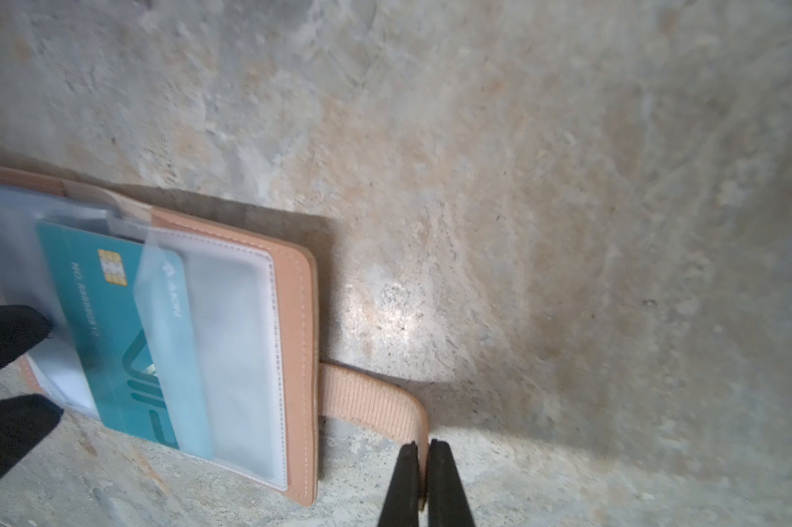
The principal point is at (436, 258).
Quick one: the teal credit card relative to the gripper fingertips, in cm, axes x right, y forward, z up?
-12.0, 1.8, 5.9
